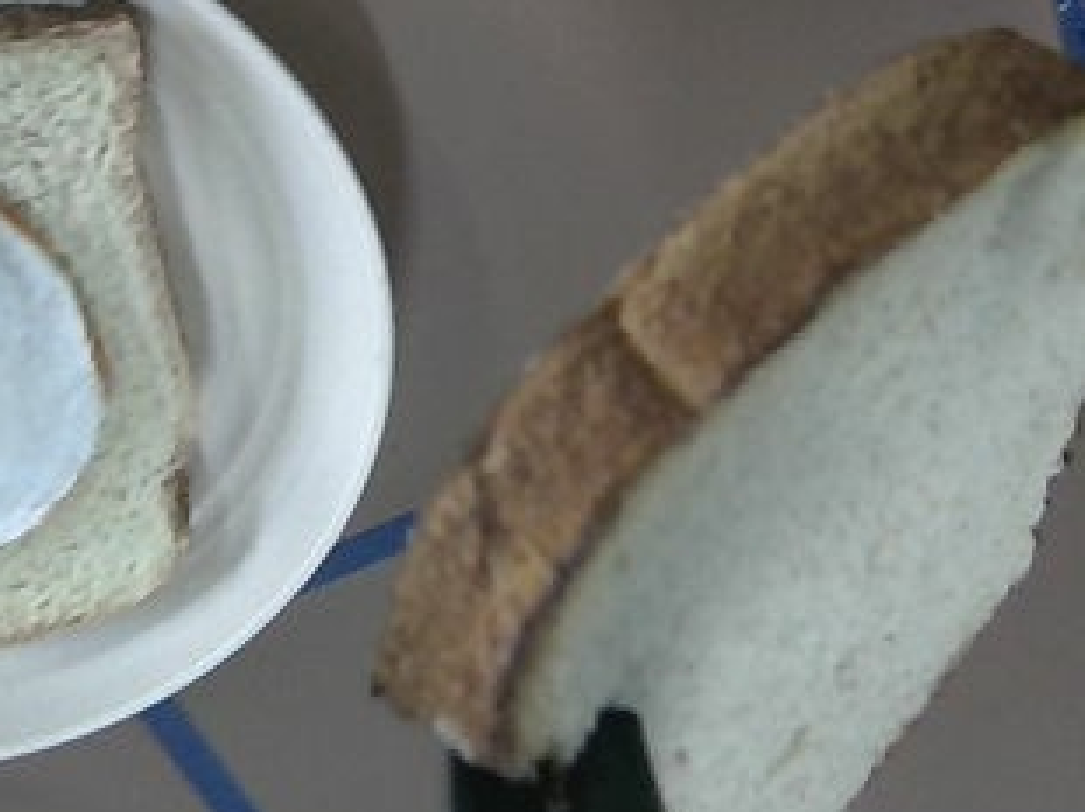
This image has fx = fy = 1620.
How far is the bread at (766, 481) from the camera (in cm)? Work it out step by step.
Real size: about 8.4 cm
Endpoints: (559, 757), (1076, 69)
Size in pixels = sqrt((1076 - 559)^2 + (757 - 69)^2) = 861 px
Depth = focal length * real size / size in pixels = 1620 * 8.4 / 861 = 15.8 cm
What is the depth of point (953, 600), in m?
0.202
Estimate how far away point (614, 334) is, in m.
0.150
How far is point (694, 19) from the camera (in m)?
0.312
